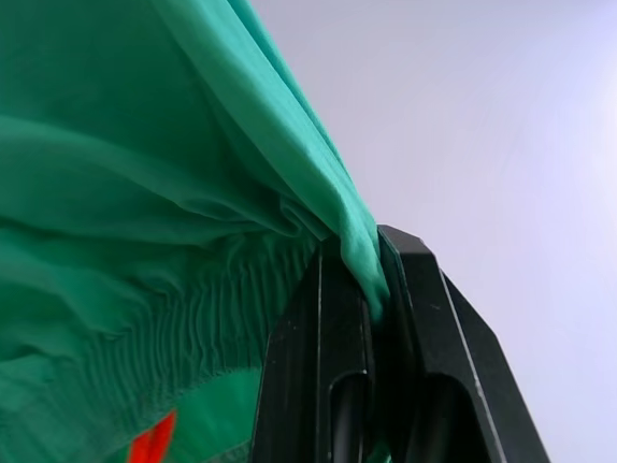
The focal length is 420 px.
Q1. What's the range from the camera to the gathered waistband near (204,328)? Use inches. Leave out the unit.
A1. 4.0

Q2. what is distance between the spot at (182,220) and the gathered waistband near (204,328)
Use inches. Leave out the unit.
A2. 1.1

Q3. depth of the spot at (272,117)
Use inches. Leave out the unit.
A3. 2.8

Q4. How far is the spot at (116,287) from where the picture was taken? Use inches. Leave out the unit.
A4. 4.4

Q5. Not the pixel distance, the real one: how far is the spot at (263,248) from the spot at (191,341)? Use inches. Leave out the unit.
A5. 1.2

